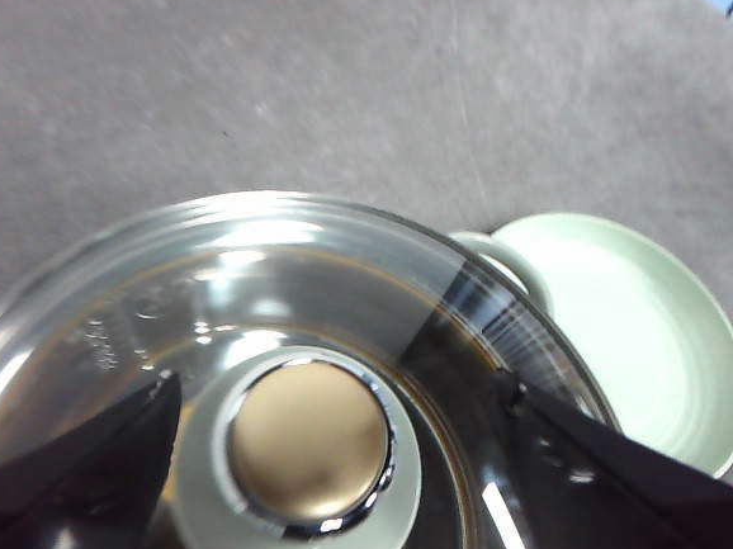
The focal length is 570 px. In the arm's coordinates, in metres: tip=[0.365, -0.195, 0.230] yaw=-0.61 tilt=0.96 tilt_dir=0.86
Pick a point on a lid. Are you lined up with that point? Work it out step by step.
Lid: pixel (329, 322)
Going straight down, the gripper lands at: (325, 419)
Error right in the picture ≈ 0.013 m
Error up in the picture ≈ 0.082 m
Picture right, in the arm's axes = (cos(yaw), sin(yaw)) = (cos(-0.61), sin(-0.61)) = (0.820, -0.573)
Picture up, in the arm's axes = (-sin(yaw), cos(yaw)) = (0.573, 0.820)
Move = error right × picture right + error up × picture up = 0.013 × (0.820, -0.573) + 0.082 × (0.573, 0.820) = (0.058, 0.060) m
Target = tip + move = (0.365, -0.195) + (0.058, 0.060) = (0.423, -0.135) m
Distance to move = √(0.058² + 0.060²) = 0.083 m
Lined up (within 0.02 m)? 0.083 ≥ 0.02, so no
